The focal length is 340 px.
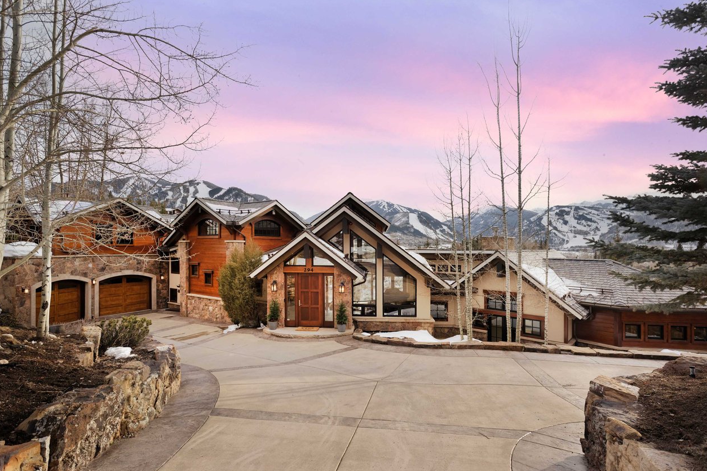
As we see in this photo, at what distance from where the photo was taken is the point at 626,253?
392 centimetres

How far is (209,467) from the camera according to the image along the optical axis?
3.99m

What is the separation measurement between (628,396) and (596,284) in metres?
14.5

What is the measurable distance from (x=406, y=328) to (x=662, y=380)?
373 inches

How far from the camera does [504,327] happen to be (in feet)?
53.1

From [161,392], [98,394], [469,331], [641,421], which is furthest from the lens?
[469,331]

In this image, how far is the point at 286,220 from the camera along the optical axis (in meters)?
18.0

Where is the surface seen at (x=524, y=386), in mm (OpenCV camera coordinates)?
(3384, 2991, 6693)

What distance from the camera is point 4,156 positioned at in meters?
4.81

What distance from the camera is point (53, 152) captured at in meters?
4.23

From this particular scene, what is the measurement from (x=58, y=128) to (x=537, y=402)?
912cm

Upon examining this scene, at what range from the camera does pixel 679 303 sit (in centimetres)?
338

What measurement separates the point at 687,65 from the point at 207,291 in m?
17.5

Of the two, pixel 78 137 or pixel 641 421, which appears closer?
pixel 641 421

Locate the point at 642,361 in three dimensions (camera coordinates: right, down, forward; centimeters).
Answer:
(741, 323, 865)

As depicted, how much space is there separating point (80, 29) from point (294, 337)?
9.49m

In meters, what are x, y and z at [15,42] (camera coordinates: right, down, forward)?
(-4.90, -2.80, 4.94)

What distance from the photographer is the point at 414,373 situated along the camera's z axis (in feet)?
24.6

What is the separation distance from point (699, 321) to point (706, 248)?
1457 centimetres

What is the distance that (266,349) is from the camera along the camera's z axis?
10.2m

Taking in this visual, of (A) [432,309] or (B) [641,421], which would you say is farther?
(A) [432,309]

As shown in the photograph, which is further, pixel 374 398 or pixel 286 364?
pixel 286 364

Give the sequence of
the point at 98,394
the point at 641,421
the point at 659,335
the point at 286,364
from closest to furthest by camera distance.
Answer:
the point at 641,421 < the point at 98,394 < the point at 286,364 < the point at 659,335
